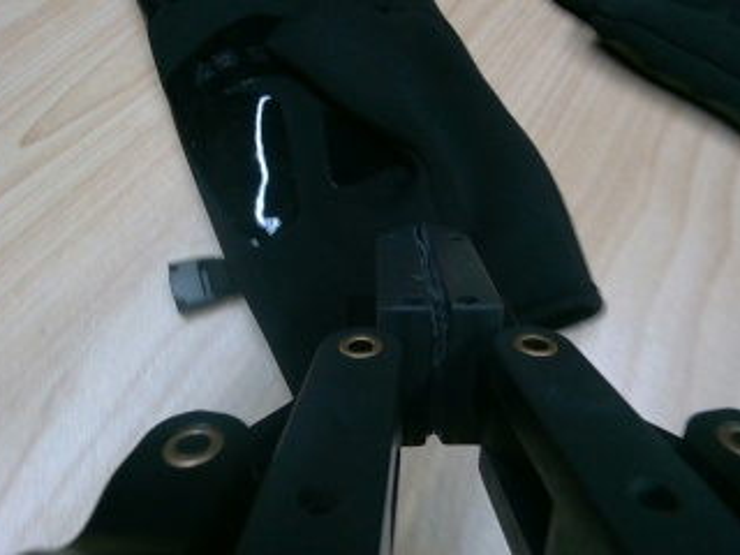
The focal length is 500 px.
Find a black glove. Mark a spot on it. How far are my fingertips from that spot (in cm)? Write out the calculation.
Where the fingertips would meet: pixel (428, 286), depth: about 11.2 cm
Black glove: pixel (354, 139), depth: about 14.0 cm
Forward = object depth - fingertip depth = 14.0 - 11.2 = 2.8 cm
Right of the fingertips: about -1.8 cm
Down from the fingertips: about -4.0 cm
Straight-line distance = sqrt(forward^2 + right^2 + down^2) = sqrt(2.8^2 + (-1.8)^2 + (-4.0)^2) = 5.2 cm
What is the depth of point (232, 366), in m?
0.126
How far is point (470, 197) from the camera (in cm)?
13.3
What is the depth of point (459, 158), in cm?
13.9
